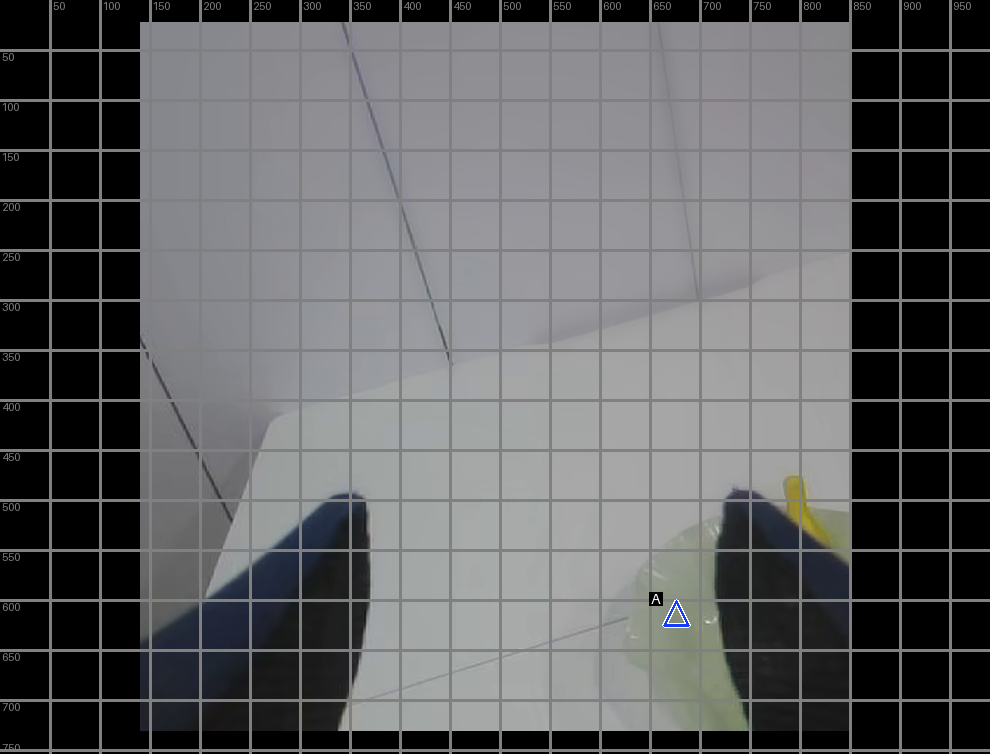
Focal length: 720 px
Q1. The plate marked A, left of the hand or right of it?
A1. right

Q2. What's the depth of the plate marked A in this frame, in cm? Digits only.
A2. 52.1

